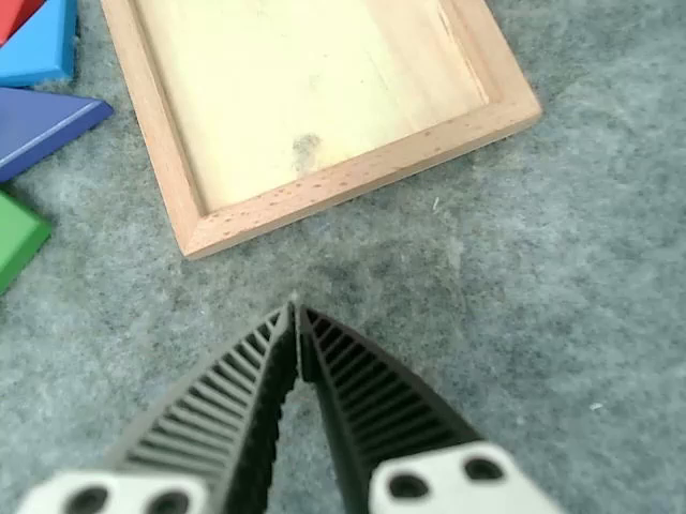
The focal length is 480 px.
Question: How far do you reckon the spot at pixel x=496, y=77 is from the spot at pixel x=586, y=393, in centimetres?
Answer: ~10.1 cm.

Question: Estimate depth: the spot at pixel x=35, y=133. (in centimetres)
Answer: ~16.5 cm.

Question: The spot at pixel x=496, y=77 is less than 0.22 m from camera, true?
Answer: Yes.

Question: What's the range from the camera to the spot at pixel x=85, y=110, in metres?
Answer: ~0.165 m.

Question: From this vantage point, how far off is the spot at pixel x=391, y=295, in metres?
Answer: ~0.152 m.

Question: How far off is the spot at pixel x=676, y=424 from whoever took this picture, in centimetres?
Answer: ~13.7 cm.

